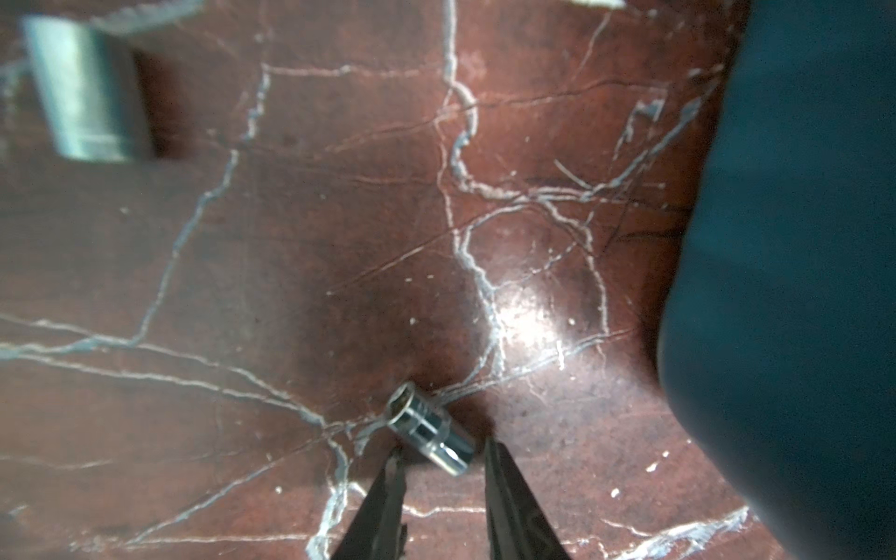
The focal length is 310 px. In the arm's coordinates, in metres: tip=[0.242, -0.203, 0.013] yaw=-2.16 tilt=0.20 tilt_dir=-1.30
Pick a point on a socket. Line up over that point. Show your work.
Socket: at (428, 433)
Going straight down, the gripper lands at: (447, 456)
Error right in the picture ≈ -0.006 m
Error up in the picture ≈ 0.014 m
Picture right, in the arm's axes = (cos(yaw), sin(yaw)) = (cos(-2.16), sin(-2.16)) = (-0.556, -0.831)
Picture up, in the arm's axes = (-sin(yaw), cos(yaw)) = (0.831, -0.556)
Move = error right · picture right + error up · picture up = -0.006 · (-0.556, -0.831) + 0.014 · (0.831, -0.556) = (0.015, -0.003) m
Goal = tip + move = (0.242, -0.203) + (0.015, -0.003) = (0.257, -0.206) m
Distance to move = √(0.015² + (-0.003)²) = 0.015 m
Lined up already (within 0.02 m)? 0.015 < 0.02, so yes
